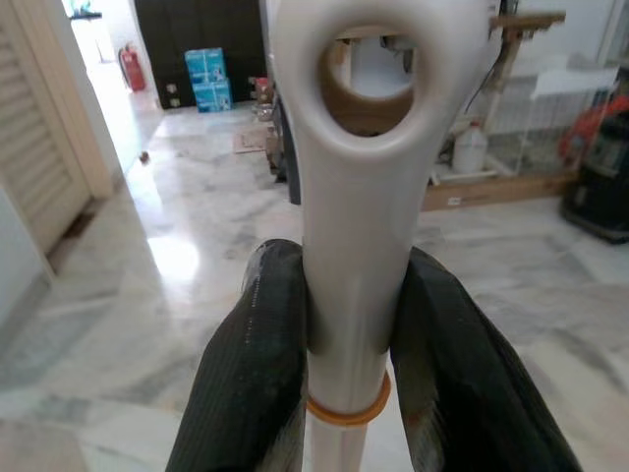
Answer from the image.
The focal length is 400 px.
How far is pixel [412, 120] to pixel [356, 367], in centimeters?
5.6 cm
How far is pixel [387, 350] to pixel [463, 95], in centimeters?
5.9 cm
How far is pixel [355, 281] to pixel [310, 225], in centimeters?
1.3 cm
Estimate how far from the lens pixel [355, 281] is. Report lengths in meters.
0.073 m
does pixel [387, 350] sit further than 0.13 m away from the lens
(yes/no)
no
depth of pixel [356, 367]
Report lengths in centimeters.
9.1 cm
